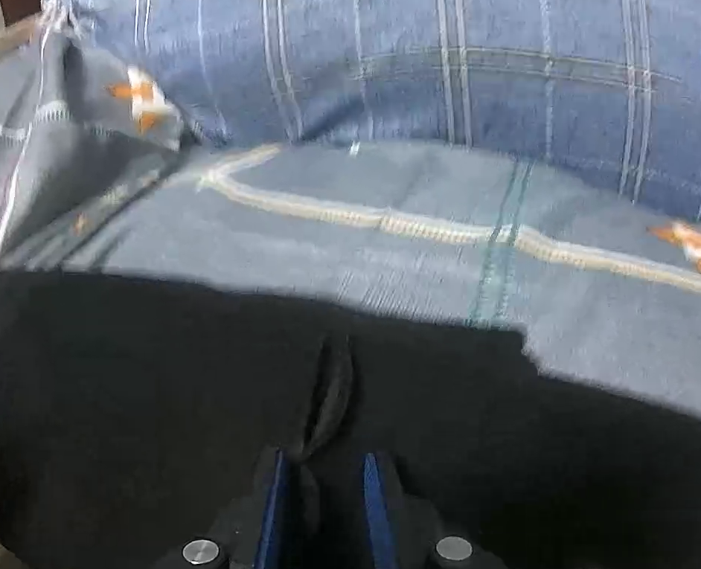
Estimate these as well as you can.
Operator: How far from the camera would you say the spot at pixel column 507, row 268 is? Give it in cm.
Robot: around 23.2 centimetres
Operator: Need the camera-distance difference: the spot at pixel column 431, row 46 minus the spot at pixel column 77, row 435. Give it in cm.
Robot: around 19.9 centimetres
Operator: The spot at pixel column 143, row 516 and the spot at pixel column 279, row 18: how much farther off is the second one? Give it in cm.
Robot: around 24.8 centimetres
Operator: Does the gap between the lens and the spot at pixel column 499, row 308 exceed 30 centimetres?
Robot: no
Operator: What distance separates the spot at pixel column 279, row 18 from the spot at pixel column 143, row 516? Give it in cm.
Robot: around 40.6 centimetres
